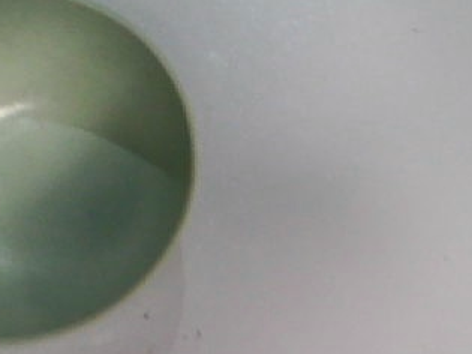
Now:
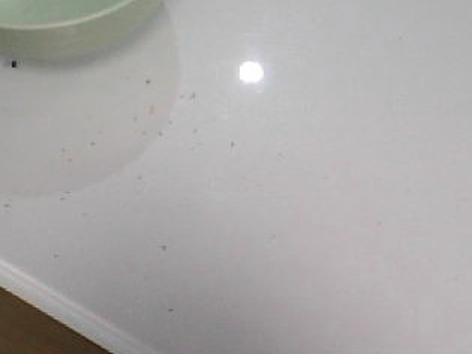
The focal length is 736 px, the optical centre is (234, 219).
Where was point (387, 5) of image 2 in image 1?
[428, 210]
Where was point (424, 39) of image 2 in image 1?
[469, 259]
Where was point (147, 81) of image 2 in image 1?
[146, 315]
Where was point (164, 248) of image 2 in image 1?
out of view
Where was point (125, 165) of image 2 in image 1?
out of view
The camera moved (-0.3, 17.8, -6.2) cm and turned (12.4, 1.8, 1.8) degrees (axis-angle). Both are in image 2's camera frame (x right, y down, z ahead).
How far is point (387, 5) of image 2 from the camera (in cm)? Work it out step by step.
Match in image 1: (428, 210)
Lens distortion: small
With the camera's turn undone = (428, 210) rotated by (-12.4, -1.8, -1.8) degrees = (409, 365)
Parallax in y = 365 - 5 = 360 px
Pixels from centre = 365 - 219 = 146 px
Depth = (focal length * move down - pixels from centre * move ahead) / parallax = (736 * 17.8 - 146 * (-6.2)) / 360 = (13100.8 - (-905.2)) / 360 = 14006 / 360 = 38.9 cm
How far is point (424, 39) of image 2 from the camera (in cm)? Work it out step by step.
Match in image 1: (469, 259)
Lens distortion: small
With the camera's turn undone = (469, 259) rotated by (-12.4, -1.8, -1.8) degrees = (455, 415)
Parallax in y = 415 - 39 = 376 px
Pixels from centre = 415 - 219 = 196 px
Depth = (focal length * move down - pixels from centre * move ahead) / parallax = (736 * 17.8 - 196 * (-6.2)) / 376 = (13100.8 - (-1215.2)) / 376 = 14316 / 376 = 38.1 cm
